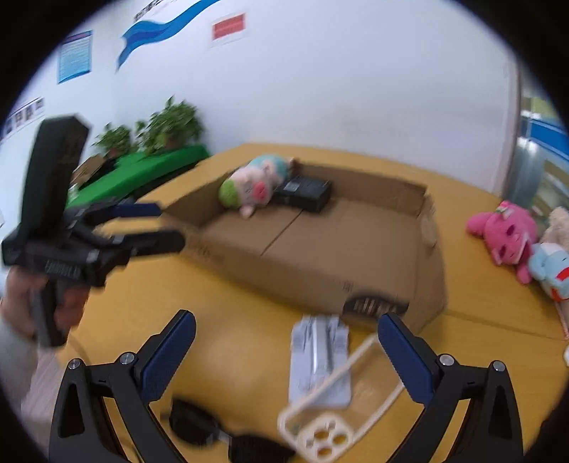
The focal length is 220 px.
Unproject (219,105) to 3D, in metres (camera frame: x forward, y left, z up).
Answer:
(1.098, 0.410, 0.865)

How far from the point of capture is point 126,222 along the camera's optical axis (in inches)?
20.31

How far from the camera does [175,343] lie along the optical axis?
0.282 feet

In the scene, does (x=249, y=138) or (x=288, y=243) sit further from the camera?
(x=249, y=138)

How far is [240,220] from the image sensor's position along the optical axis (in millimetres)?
472

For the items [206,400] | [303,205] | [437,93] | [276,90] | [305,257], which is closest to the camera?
[206,400]

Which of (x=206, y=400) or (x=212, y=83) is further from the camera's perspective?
(x=212, y=83)

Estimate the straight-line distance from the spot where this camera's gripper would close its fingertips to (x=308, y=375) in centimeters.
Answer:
13.8

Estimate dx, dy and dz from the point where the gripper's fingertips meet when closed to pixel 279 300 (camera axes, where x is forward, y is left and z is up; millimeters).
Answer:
(178, 10, -41)

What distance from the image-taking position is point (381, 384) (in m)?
0.201

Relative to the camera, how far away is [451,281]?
0.312m

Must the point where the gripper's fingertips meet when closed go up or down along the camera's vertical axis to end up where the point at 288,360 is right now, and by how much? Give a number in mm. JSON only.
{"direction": "down", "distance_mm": 99}

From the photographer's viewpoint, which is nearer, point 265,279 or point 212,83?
point 265,279

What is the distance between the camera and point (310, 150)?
3.193ft

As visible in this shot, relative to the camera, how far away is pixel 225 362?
0.234 meters

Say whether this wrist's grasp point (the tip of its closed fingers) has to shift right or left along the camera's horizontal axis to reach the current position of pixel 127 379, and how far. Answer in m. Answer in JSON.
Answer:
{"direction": "left", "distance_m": 0.058}

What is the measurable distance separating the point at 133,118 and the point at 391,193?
2.331 metres

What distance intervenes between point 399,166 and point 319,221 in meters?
0.617

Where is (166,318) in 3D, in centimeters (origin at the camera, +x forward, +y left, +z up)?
(28.0, 17.9, -10.8)

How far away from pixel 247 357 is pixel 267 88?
118.7 cm

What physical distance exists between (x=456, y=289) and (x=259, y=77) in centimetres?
123.0

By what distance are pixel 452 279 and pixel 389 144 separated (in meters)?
0.766

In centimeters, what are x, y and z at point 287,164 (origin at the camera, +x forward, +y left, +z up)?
(55.6, -0.5, 22.0)

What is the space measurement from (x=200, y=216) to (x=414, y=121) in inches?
36.80

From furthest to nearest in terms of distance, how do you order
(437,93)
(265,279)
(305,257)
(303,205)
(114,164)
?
(114,164), (437,93), (303,205), (305,257), (265,279)

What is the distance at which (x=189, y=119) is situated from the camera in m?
1.077

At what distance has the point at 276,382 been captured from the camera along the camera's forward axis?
0.703 feet
